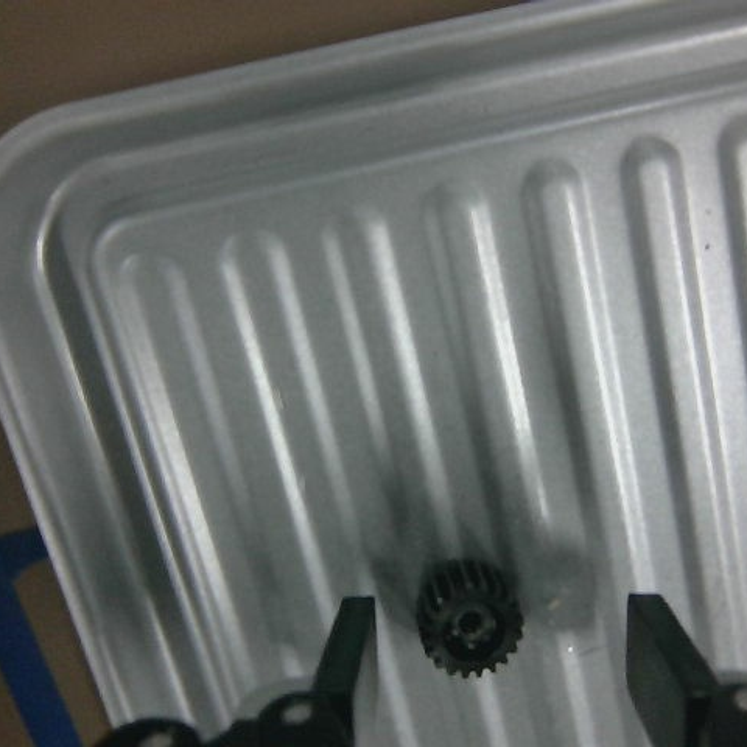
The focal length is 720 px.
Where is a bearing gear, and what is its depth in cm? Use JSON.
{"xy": [469, 618], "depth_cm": 15.2}
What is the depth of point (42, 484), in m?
0.138
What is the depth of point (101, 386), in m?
0.144
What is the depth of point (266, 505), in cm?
15.2
